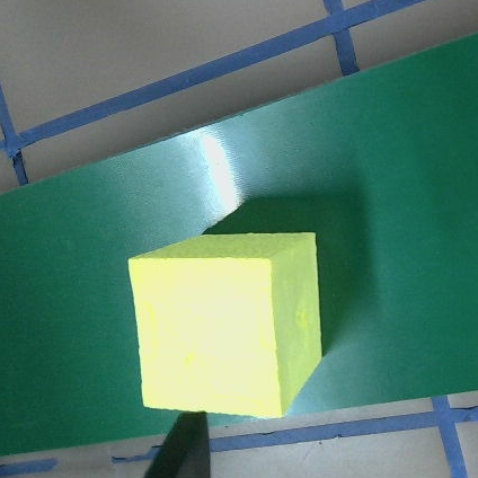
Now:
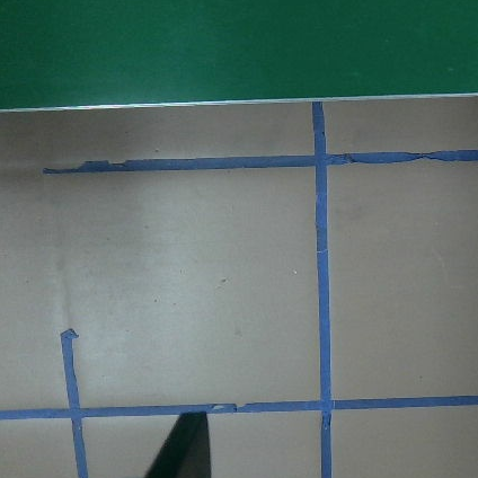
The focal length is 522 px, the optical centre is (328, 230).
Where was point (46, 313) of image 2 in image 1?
out of view
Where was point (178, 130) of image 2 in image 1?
hidden
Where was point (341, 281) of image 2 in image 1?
out of view
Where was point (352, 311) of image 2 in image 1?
out of view
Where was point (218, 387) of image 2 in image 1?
out of view
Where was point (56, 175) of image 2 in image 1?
[126, 463]
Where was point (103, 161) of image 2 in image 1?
hidden
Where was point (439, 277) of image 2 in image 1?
out of view
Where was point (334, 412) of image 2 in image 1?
out of view
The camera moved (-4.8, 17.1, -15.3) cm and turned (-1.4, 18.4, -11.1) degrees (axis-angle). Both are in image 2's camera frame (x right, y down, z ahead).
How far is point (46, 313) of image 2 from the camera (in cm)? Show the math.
Match in image 1: out of view, so can't triangulate
Estimated depth ≈ 49.5 cm
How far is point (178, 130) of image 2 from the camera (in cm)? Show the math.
Match in image 1: hidden, so can't triangulate
Estimated depth ≈ 46.7 cm
